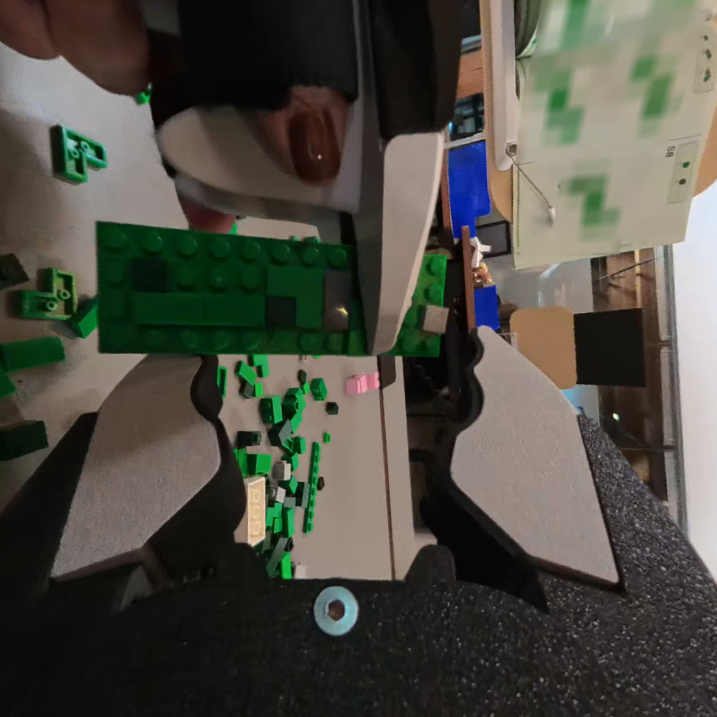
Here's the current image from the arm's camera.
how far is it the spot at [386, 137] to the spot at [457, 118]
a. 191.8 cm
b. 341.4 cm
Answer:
b.
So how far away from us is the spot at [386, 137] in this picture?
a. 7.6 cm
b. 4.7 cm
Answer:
a.
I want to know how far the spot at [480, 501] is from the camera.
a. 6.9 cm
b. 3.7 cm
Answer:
a.
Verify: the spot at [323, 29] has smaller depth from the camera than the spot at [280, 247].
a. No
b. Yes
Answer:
b.
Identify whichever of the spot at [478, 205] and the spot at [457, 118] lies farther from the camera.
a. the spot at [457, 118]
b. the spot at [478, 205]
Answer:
a.
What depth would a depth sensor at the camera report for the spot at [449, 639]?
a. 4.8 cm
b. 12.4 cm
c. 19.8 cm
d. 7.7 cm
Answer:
a.
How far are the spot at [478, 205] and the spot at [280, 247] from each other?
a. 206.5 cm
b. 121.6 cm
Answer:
a.
